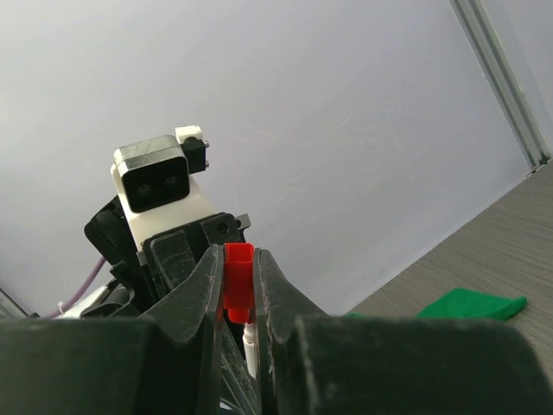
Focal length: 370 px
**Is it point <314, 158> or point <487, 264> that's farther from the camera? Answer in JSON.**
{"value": "point <314, 158>"}

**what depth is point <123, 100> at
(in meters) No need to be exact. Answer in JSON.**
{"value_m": 0.64}

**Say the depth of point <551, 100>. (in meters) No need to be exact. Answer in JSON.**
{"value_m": 0.73}

